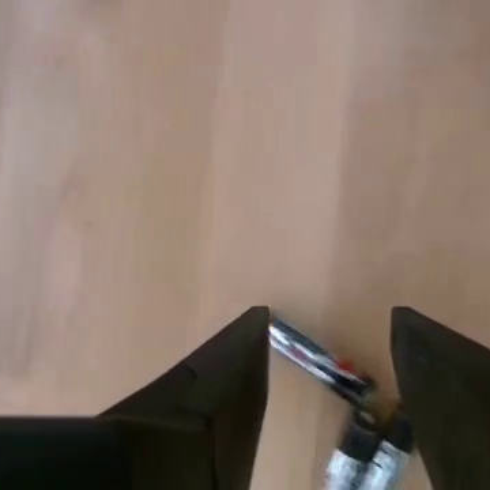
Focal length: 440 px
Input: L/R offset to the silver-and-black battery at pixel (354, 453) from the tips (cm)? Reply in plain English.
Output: The sideways correction needed to align the end effector with the silver-and-black battery at pixel (354, 453) is 0.6 cm to the right.
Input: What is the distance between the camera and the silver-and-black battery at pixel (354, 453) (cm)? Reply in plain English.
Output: The distance between the lens and the silver-and-black battery at pixel (354, 453) is 12.5 cm.
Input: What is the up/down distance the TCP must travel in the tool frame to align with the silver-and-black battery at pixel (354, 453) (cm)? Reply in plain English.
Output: In the end effector frame, the vertical misalignment between the approach axis and the silver-and-black battery at pixel (354, 453) is 4.2 cm down.
